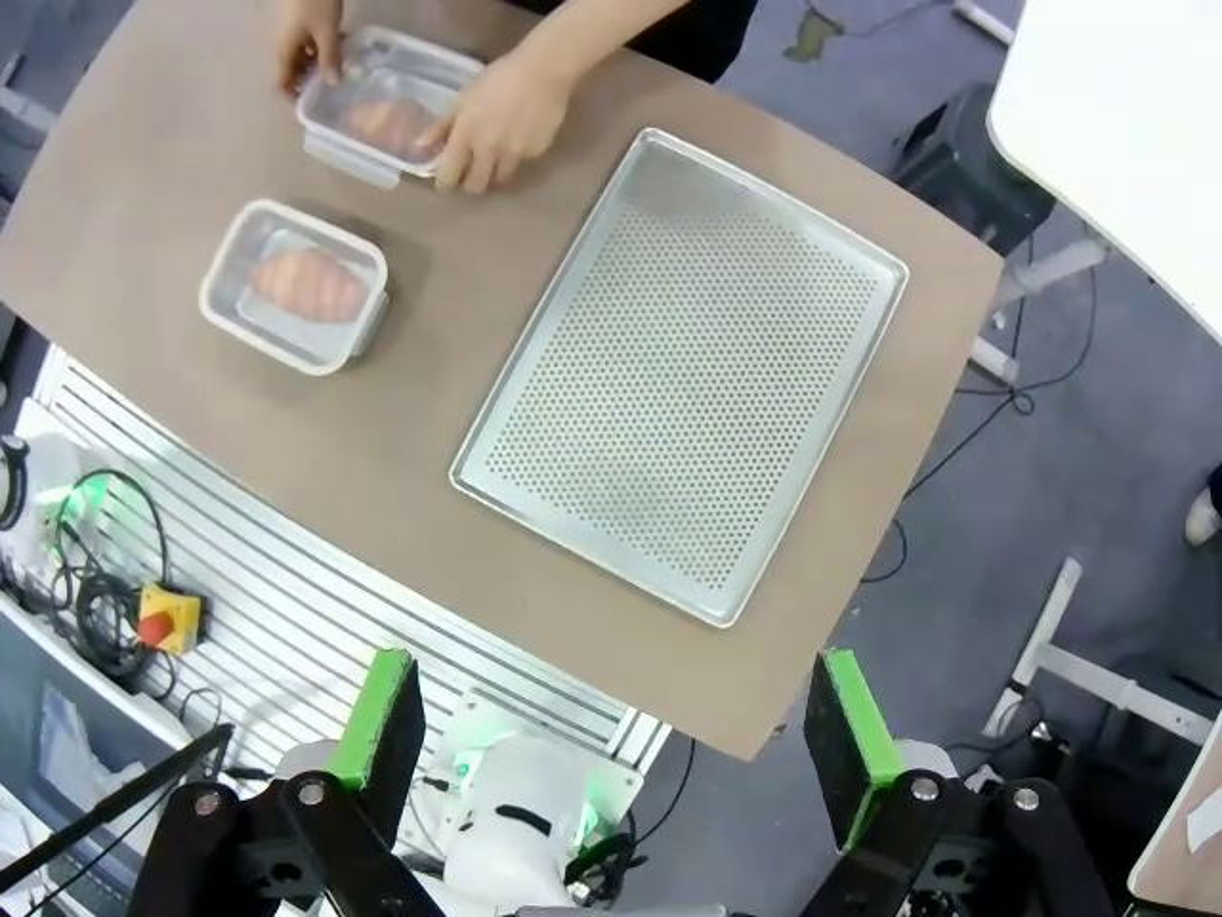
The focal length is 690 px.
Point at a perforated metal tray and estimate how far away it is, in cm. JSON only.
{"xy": [688, 373], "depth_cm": 65.0}
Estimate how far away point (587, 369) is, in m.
0.65
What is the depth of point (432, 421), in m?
0.66
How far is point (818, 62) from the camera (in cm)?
152.6
